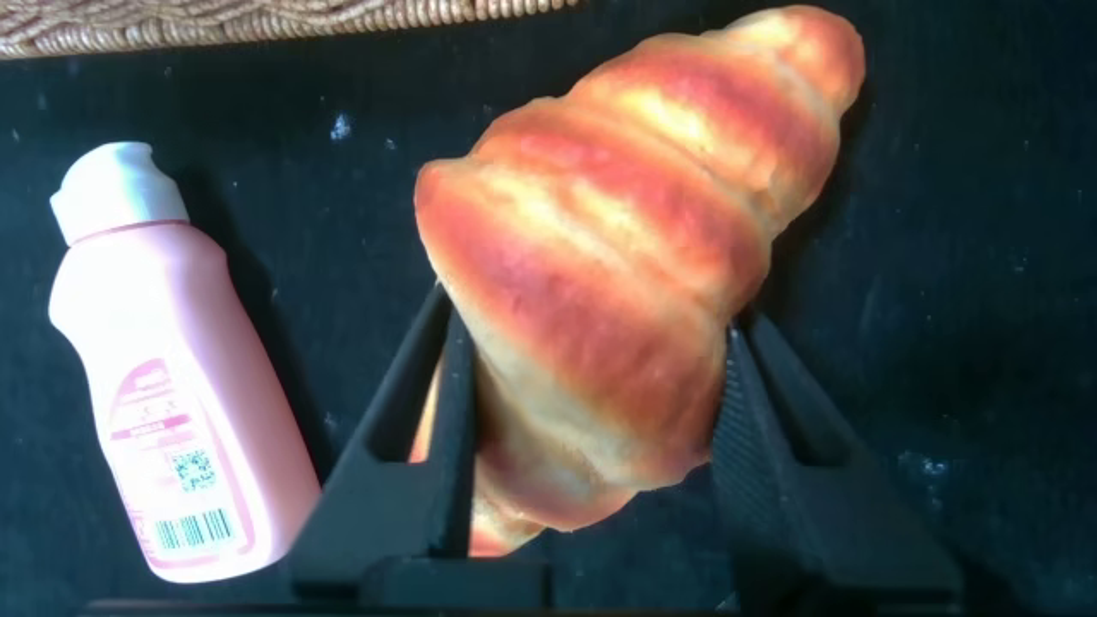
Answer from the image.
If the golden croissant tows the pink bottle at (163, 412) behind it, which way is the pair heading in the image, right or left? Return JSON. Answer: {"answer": "right"}
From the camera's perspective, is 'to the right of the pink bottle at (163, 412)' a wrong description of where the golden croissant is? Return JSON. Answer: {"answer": "no"}
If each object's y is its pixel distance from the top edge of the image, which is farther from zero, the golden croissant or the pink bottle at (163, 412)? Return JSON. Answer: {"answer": "the pink bottle"}
